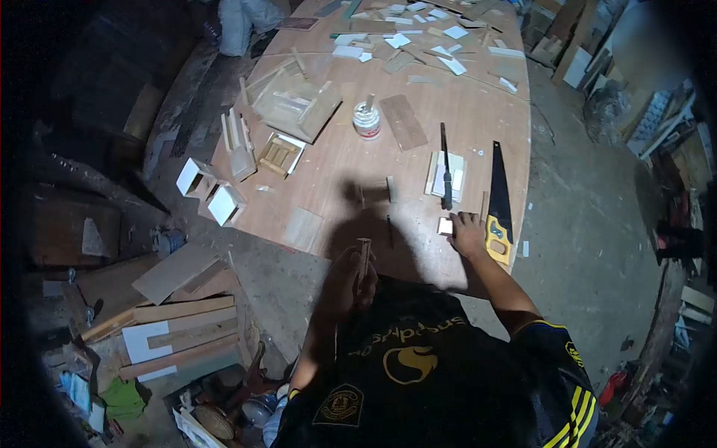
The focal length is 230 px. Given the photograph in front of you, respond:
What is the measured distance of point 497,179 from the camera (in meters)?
0.674

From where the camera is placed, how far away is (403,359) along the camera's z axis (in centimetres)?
29.4

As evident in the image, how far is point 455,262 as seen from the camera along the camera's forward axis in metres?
0.684

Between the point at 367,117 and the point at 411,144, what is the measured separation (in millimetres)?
178

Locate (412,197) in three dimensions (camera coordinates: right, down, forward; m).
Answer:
(0.127, -0.104, 0.694)

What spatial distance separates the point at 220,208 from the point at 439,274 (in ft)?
2.494

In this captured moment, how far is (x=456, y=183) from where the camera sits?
63.8 centimetres

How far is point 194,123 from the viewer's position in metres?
1.704

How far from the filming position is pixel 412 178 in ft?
2.285

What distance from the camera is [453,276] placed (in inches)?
26.63

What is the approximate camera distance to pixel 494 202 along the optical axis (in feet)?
2.205

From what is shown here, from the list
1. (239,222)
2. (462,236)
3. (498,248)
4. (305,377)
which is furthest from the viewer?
(239,222)

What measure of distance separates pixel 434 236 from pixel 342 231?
28.8cm

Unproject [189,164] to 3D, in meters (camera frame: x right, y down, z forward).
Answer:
(-0.617, -0.228, 0.575)

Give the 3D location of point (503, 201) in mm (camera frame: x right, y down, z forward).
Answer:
(442, -102, 670)

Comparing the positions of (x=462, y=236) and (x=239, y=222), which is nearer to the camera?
(x=462, y=236)

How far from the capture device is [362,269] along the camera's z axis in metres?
0.350

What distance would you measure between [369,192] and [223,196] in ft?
1.652

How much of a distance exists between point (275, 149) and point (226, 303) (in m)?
1.350

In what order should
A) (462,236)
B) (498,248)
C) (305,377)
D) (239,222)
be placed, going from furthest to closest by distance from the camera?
(239,222) → (498,248) → (462,236) → (305,377)

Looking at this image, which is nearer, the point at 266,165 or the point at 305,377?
the point at 305,377

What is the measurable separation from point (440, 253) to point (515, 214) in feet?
0.986
